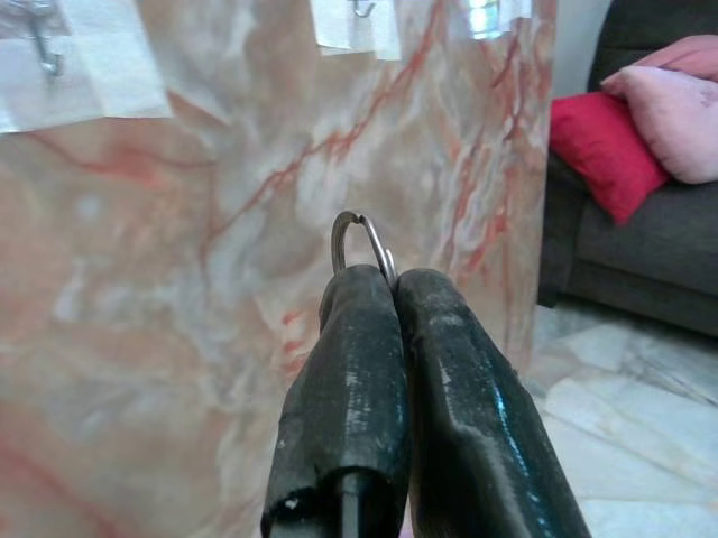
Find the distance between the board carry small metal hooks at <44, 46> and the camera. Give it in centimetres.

16.7 centimetres.

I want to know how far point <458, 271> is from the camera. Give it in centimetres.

55.1 centimetres.

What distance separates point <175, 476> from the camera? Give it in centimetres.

26.6 centimetres.

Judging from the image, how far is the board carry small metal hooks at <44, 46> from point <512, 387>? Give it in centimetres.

19.8 centimetres.

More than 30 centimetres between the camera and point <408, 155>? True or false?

True.

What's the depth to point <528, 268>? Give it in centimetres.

81.2 centimetres.

